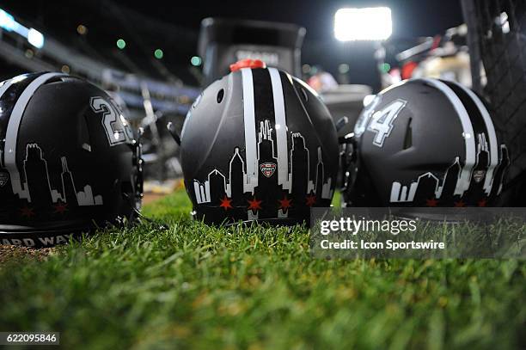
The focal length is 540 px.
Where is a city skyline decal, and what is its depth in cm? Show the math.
Location: (267, 180)
Edge pixels: (193, 192), (324, 171)
Apparent size = √((324 - 193)² + (192 - 171)²) = 133 px
Actual size ≈ 19.9 cm
Depth = focal length × actual size / apparent size = 540 × 19.9 / 133 = 80.8 cm
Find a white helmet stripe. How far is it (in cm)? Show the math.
Location: (15, 133)
Edge pixels: (13, 192), (37, 77)
Apparent size = √((37 - 13)² + (192 - 77)²) = 117 px
Actual size ≈ 16.9 cm
Depth = focal length × actual size / apparent size = 540 × 16.9 / 117 = 78.0 cm
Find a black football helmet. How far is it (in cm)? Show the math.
Location: (425, 150)
Edge pixels: (342, 156), (500, 143)
Apparent size = √((500 - 342)² + (156 - 143)²) = 159 px
Actual size ≈ 24.9 cm
Depth = focal length × actual size / apparent size = 540 × 24.9 / 159 = 84.6 cm
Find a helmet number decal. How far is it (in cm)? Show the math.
Location: (110, 120)
Edge pixels: (97, 96), (122, 143)
Apparent size = √((122 - 97)² + (143 - 96)²) = 53 px
Actual size ≈ 8.4 cm
Depth = focal length × actual size / apparent size = 540 × 8.4 / 53 = 85.6 cm
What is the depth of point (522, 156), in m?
0.973
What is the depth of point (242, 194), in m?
0.806
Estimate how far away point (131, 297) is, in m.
0.533
